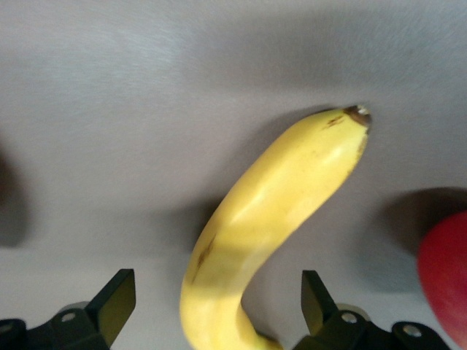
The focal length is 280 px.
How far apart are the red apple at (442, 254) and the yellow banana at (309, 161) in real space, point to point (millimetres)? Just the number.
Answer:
82
